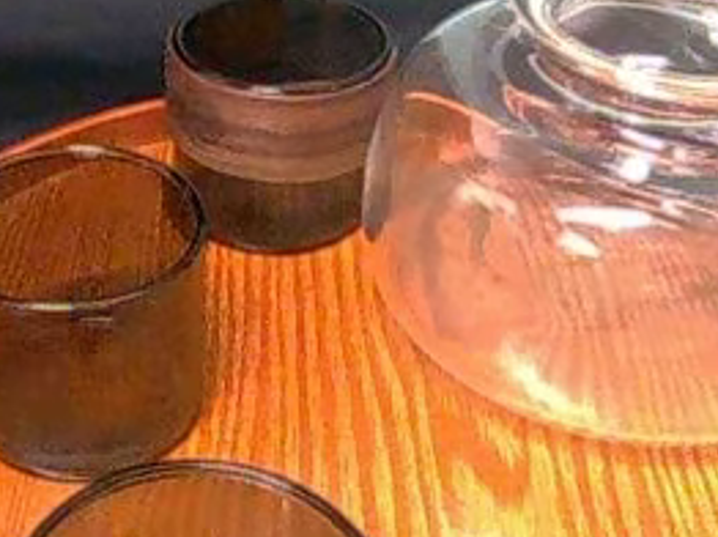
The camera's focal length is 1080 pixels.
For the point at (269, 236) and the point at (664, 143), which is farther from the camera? point at (269, 236)
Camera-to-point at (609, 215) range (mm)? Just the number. 261
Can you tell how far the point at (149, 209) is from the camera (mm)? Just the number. 283
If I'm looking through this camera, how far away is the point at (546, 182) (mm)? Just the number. 267
